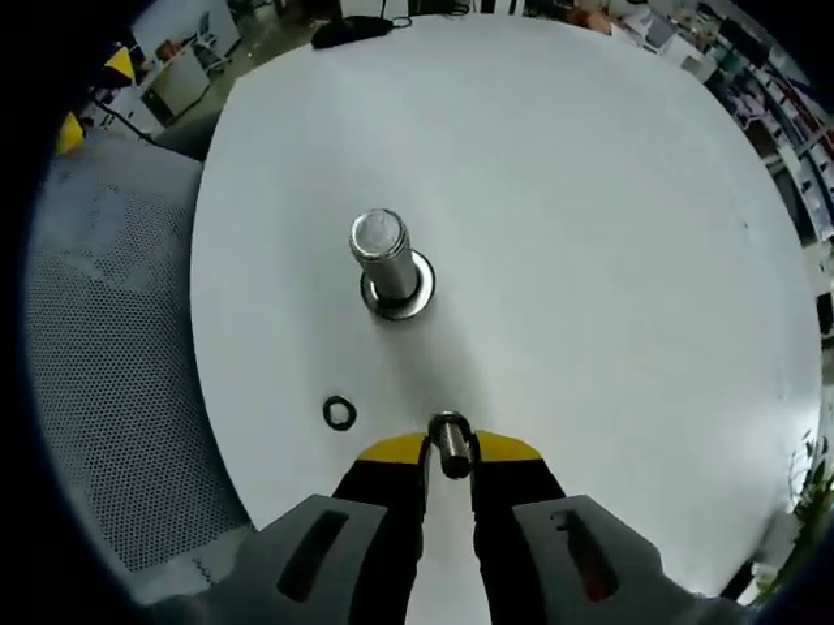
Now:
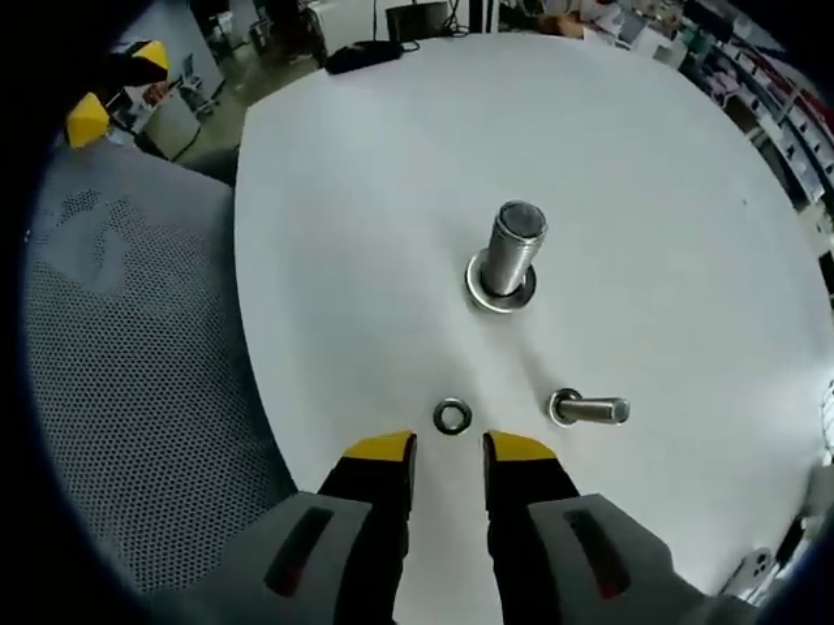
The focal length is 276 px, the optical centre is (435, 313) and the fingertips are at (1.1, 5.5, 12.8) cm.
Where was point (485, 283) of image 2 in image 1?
[378, 292]
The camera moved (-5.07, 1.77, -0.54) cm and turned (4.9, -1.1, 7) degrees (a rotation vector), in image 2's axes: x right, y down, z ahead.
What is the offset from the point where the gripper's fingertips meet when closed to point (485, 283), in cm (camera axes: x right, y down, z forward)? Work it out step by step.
Match in image 1: (378, 292)
Lens distortion: small
Without the rotation = (378, 292) rotated by (-4.9, 1.1, -7) degrees = (383, 322)
Parallax in x = 383 − 485 = -102 px
Pixels from centre = 383 − 435 = -52 px
Depth = (focal length × move right − pixels from centre × move ahead) / parallax = (276 × (-5.07) − (-52) × (-0.54)) / (-102) = (-1399.32 − 28.08) / (-102) = -1427.4 / (-102) = 14.0 cm
Right of the camera = (x − centre x) × depth / focal length = (485 − 435) × 14.0 / 276 = 2.5 cm
Down from the camera = (y − centre y) × depth / focal length = (283 − 313) × 14.0 / 276 = -1.5 cm
Offset = (right, down, depth) − fingertips = (2.5, -1.5, 14.0) − (1.1, 5.5, 12.8) = (1.4, -7.0, 1.2) cm
Between the fingers? no
